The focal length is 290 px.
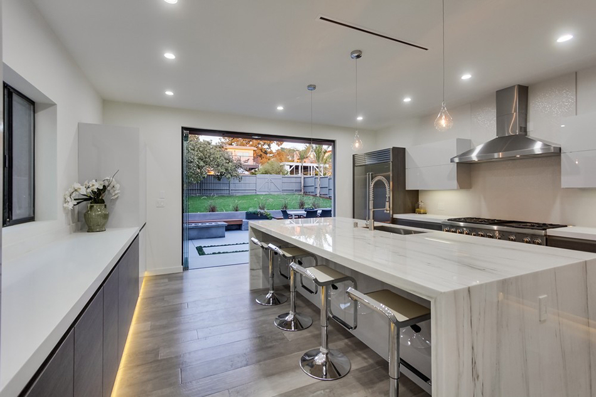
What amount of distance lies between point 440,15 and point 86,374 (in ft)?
10.2

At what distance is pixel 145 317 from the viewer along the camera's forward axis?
294cm

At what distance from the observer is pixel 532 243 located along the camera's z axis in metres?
3.13

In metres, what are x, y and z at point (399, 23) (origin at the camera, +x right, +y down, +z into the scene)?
(0.82, -1.40, 2.35)

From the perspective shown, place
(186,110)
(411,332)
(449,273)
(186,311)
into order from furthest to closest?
1. (186,110)
2. (186,311)
3. (411,332)
4. (449,273)

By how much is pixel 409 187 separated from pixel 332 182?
58.4 inches

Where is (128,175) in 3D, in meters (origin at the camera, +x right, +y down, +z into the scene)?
(-1.92, -0.26, 3.32)

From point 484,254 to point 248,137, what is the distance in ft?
13.8

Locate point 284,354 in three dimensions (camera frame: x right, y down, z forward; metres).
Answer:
(-0.11, 1.23, 2.32)

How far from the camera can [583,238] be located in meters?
2.82

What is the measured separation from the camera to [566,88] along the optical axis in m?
3.33

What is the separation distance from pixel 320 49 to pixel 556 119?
2.93 m

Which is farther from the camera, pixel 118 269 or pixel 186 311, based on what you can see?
pixel 186 311

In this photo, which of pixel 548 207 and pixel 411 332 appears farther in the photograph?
pixel 548 207

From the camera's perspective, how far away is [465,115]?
176 inches

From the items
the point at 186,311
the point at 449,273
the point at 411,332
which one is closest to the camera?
the point at 449,273

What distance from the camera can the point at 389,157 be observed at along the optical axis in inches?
204

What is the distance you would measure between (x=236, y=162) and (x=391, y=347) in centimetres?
441

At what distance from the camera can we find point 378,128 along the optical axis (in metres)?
6.16

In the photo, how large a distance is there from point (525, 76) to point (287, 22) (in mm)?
2882

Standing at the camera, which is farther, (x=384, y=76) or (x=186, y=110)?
(x=186, y=110)

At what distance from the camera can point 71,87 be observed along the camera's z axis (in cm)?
289

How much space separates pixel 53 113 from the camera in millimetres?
2539
